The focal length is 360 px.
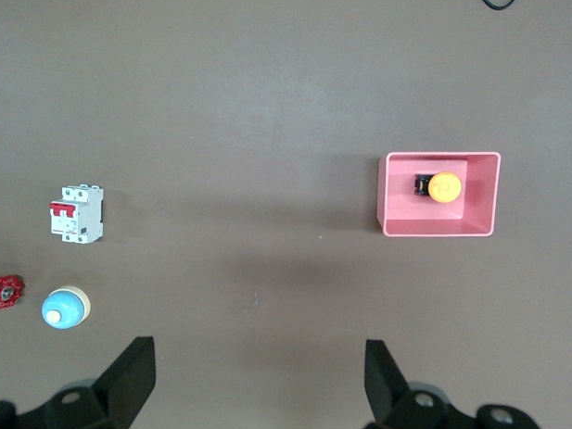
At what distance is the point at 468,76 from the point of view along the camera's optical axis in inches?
19.59

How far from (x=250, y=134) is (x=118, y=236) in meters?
0.26

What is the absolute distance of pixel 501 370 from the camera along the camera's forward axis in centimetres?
57.5

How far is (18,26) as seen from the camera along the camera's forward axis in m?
0.49

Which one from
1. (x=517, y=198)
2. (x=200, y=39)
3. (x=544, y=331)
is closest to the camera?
(x=200, y=39)

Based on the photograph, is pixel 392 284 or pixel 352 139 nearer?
pixel 352 139

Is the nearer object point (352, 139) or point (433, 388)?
point (352, 139)

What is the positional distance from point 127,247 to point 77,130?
0.19 meters

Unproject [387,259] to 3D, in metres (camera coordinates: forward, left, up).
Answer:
(0.546, -0.154, -0.069)

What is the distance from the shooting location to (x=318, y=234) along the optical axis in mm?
541

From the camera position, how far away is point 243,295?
0.56 meters

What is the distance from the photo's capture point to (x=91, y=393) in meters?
0.11

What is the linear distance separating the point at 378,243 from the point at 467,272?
0.15 m

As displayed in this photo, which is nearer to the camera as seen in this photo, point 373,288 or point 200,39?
point 200,39

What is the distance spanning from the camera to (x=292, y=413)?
1.948ft

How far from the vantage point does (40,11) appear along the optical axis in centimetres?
49.0

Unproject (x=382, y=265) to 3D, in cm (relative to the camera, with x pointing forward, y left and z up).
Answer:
(54.8, -14.7, -7.8)

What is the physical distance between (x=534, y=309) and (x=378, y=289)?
0.25 m

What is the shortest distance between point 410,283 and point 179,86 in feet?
1.48

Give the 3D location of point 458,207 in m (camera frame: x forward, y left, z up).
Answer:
(0.531, -0.256, 0.011)

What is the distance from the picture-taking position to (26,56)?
500mm

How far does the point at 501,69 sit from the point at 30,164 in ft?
2.26

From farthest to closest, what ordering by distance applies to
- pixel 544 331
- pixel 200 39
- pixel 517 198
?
pixel 544 331, pixel 517 198, pixel 200 39
